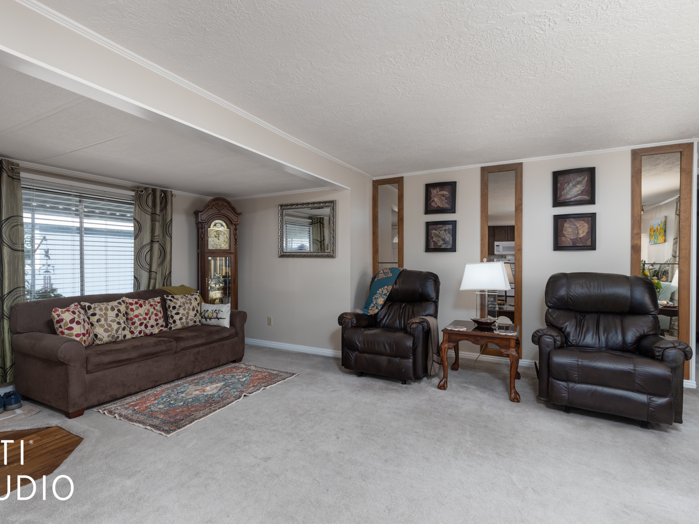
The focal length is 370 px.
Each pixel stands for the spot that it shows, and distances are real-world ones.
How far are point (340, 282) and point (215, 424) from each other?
2.39 m

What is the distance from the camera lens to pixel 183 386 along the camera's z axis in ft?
11.4

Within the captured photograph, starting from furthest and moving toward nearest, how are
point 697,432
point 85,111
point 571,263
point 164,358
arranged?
point 571,263 > point 164,358 > point 697,432 > point 85,111

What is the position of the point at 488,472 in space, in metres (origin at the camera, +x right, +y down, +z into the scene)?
(0.80, 1.21, 2.19)

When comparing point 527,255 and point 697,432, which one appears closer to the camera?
point 697,432

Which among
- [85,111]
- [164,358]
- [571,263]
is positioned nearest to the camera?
[85,111]

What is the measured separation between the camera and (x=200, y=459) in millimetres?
2246

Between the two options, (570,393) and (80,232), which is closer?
(570,393)

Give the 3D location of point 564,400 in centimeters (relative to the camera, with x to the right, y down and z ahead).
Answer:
(167, 108, 299)

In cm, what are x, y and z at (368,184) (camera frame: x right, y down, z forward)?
(25, -106, 514)

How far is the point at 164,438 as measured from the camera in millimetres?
2495

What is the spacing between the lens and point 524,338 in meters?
4.33

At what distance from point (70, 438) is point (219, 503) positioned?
140 cm

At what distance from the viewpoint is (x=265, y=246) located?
5.35 m

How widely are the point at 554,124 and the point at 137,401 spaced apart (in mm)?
4270

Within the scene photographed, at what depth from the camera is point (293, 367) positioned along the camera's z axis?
4267 millimetres

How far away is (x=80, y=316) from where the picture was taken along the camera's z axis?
128 inches

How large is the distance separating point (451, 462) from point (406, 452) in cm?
28

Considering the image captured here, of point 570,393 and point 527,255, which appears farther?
point 527,255

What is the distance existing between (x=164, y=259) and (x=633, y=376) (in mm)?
4823

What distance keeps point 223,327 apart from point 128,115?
2.51 m

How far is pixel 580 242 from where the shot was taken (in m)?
4.10

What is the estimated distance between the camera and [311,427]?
2.70m
